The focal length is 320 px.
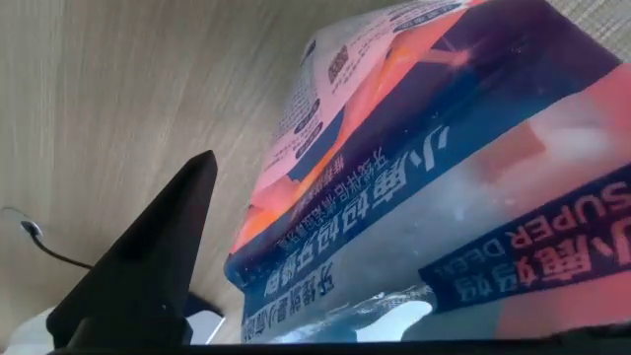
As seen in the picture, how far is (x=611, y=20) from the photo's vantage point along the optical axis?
0.525 ft

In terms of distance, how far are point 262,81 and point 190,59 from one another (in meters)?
0.058

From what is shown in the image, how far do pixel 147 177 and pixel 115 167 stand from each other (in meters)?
0.037

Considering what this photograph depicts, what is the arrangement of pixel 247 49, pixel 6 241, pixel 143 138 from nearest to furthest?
pixel 247 49 < pixel 143 138 < pixel 6 241

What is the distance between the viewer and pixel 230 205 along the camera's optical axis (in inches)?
11.75

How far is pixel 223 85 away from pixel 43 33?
0.544 ft

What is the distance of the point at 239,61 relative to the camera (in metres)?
0.225

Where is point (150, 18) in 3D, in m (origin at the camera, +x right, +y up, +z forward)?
(-0.118, 0.112, 0.228)

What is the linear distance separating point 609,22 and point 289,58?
174mm

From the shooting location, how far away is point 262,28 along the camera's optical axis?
209mm

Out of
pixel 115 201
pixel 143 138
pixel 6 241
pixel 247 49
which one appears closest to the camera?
pixel 247 49

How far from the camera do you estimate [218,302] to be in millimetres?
389

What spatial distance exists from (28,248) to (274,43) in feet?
1.683

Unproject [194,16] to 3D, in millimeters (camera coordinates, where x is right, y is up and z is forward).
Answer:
(-83, 109, 218)

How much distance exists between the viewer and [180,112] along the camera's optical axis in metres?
0.262

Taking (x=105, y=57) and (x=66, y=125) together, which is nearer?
(x=105, y=57)

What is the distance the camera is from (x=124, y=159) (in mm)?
309

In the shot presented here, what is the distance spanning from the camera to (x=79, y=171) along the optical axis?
1.116ft

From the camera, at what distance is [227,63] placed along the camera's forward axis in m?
0.229

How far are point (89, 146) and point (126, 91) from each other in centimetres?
9.3

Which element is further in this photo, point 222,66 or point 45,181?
point 45,181

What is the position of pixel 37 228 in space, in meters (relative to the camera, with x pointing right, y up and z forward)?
(-0.377, -0.072, 0.429)

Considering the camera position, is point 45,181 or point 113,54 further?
point 45,181
